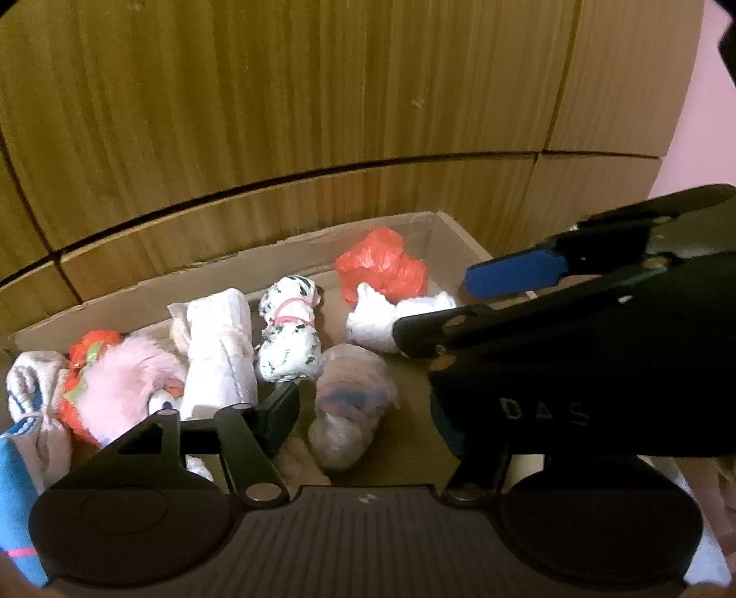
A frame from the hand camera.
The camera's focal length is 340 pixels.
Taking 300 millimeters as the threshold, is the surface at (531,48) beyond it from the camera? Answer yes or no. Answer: No
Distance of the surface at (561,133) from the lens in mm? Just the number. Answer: 208
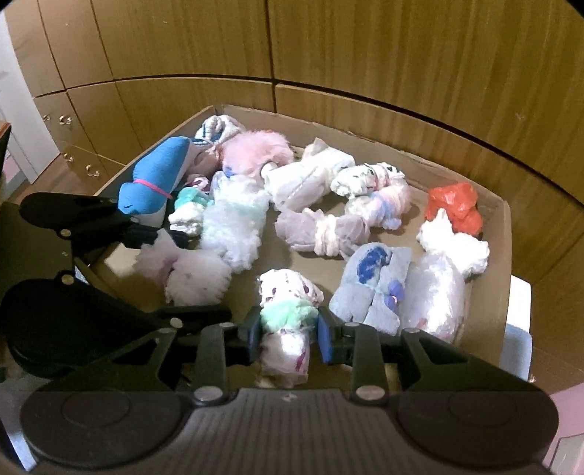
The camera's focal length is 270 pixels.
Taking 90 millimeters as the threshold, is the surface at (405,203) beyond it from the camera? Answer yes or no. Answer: Yes
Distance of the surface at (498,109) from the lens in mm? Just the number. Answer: 148
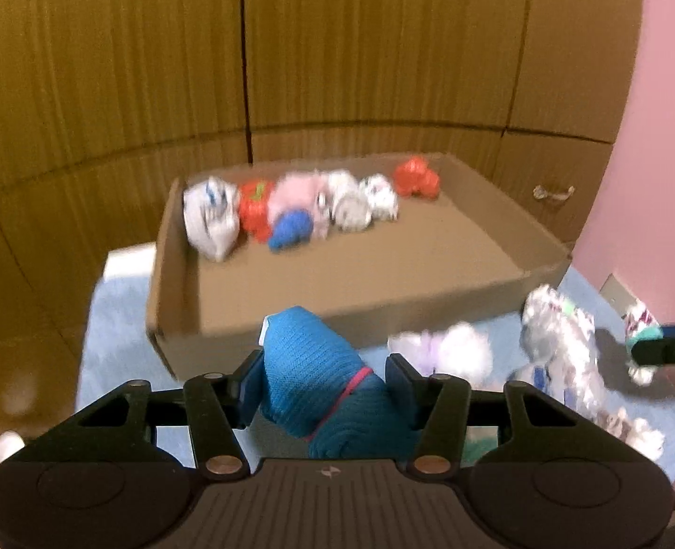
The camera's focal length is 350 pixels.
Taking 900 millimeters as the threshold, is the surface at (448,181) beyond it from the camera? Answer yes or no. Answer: No
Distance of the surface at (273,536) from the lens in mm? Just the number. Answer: 40
